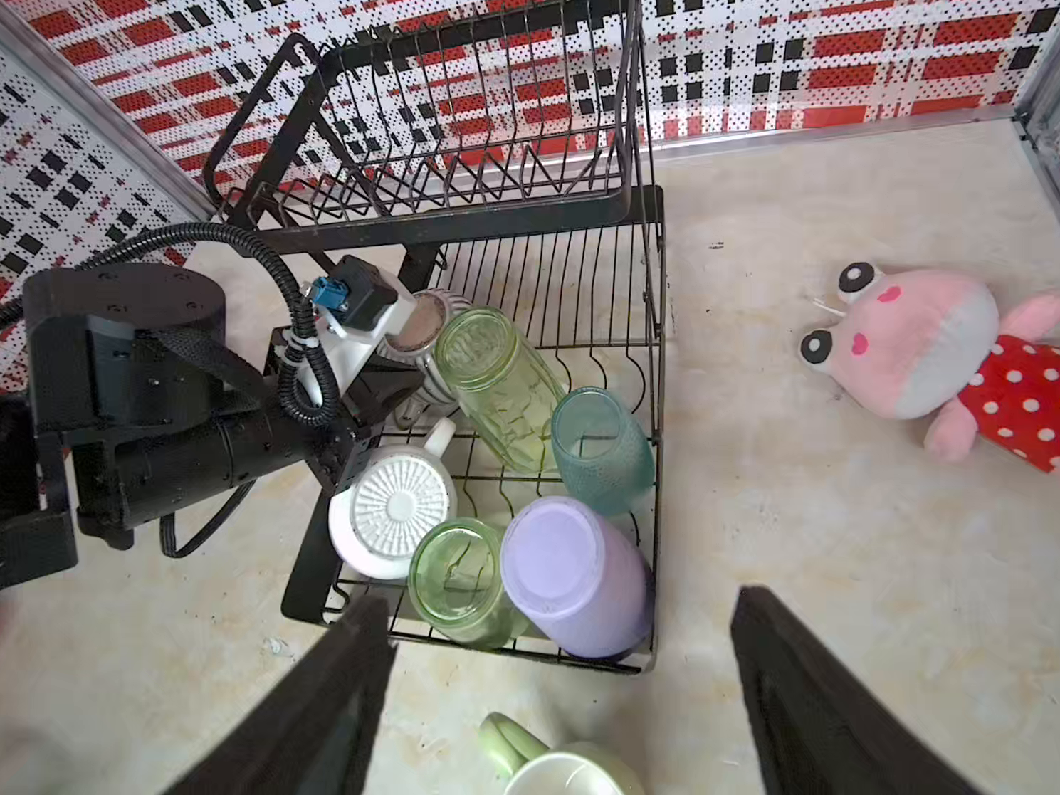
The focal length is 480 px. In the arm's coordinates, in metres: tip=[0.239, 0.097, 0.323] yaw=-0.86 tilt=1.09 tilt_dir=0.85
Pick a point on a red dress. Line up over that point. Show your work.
Red dress: pixel (1038, 396)
Spot straight below the gripper: (666, 695)
Gap right in the image ≈ 0.271 m
Gap up in the image ≈ 0.157 m
Image right, in the arm's axes = (cos(yaw), sin(yaw)) = (cos(-0.86), sin(-0.86)) = (0.652, -0.758)
Image up, in the arm's axes = (-sin(yaw), cos(yaw)) = (0.758, 0.652)
Move = gap right · image right + gap up · image up = 0.271 · (0.652, -0.758) + 0.157 · (0.758, 0.652) = (0.296, -0.103) m
New position = tip + move = (0.239, 0.097) + (0.296, -0.103) = (0.535, -0.006) m
Length of the move = √(0.296² + (-0.103)²) = 0.313 m
Lined up to begin with (within 0.02 m)? 0.313 ≥ 0.02, so no
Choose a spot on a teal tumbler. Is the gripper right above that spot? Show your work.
Teal tumbler: pixel (602, 452)
Spot straight below the gripper: (666, 695)
Gap right in the image ≈ -0.020 m
Gap up in the image ≈ 0.124 m
Image right, in the arm's axes = (cos(yaw), sin(yaw)) = (cos(-0.86), sin(-0.86)) = (0.652, -0.758)
Image up, in the arm's axes = (-sin(yaw), cos(yaw)) = (0.758, 0.652)
Move = gap right · image right + gap up · image up = -0.020 · (0.652, -0.758) + 0.124 · (0.758, 0.652) = (0.081, 0.096) m
New position = tip + move = (0.239, 0.097) + (0.081, 0.096) = (0.320, 0.193) m
Length of the move = √(0.081² + 0.096²) = 0.126 m
Lined up (within 0.02 m)? 0.126 ≥ 0.02, so no
